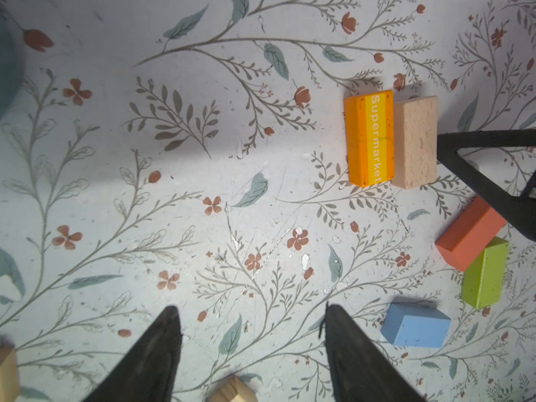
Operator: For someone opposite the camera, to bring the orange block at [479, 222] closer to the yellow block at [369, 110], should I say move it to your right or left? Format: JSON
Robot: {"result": "right"}
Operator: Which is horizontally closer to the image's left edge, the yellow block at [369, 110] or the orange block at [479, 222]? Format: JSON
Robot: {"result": "the yellow block"}
